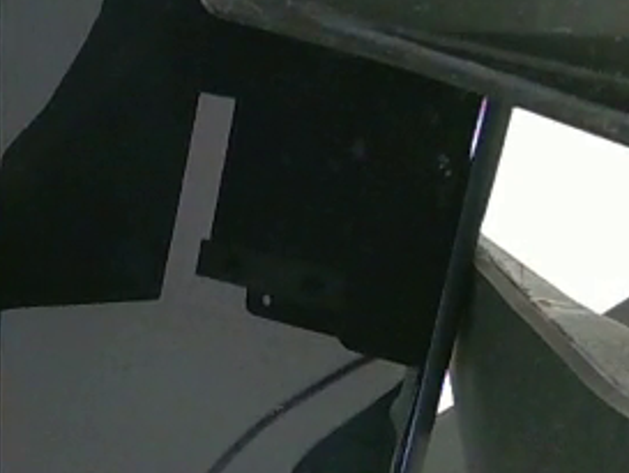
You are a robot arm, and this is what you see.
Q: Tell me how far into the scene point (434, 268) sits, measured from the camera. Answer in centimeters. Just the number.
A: 12.6
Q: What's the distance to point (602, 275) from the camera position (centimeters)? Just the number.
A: 38.9
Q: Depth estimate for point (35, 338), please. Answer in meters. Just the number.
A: 0.136
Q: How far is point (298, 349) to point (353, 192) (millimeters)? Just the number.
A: 25
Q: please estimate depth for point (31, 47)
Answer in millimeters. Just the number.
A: 118
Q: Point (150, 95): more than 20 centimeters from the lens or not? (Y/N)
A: N
